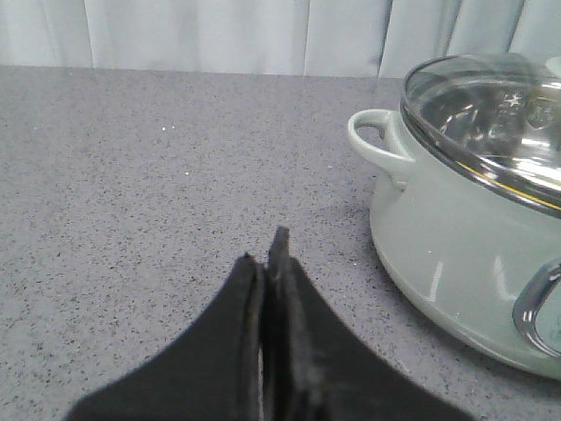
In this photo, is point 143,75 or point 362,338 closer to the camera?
point 362,338

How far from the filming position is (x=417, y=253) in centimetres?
31.2

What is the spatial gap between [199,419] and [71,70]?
0.748m

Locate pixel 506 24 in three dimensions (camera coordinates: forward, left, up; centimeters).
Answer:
(67.9, -32.9, 27.2)

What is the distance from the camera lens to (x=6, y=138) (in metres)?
0.529

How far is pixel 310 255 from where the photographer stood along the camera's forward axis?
399mm

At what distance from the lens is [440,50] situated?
2.284 ft

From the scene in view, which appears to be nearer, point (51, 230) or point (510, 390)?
point (510, 390)

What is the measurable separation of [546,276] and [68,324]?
303 millimetres

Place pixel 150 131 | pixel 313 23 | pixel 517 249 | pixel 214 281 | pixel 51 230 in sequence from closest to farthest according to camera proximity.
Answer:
pixel 517 249 < pixel 214 281 < pixel 51 230 < pixel 150 131 < pixel 313 23

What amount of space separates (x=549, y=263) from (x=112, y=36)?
63.7 centimetres

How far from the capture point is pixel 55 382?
0.981ft

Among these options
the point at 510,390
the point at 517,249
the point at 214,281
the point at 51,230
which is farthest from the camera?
the point at 51,230

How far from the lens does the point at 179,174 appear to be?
1.599 feet

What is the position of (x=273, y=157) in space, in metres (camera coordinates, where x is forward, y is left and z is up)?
(0.522, 0.008, 0.060)

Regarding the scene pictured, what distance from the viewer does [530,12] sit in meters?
0.665

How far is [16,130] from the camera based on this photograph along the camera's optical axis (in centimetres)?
54.4

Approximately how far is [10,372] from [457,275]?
287 mm

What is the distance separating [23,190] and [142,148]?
0.129 metres

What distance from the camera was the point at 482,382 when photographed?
313 mm

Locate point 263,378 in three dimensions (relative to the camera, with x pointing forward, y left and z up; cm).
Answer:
(11.1, 0.4, -3.9)

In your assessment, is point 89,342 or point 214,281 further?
point 214,281

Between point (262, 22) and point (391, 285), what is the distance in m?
0.453
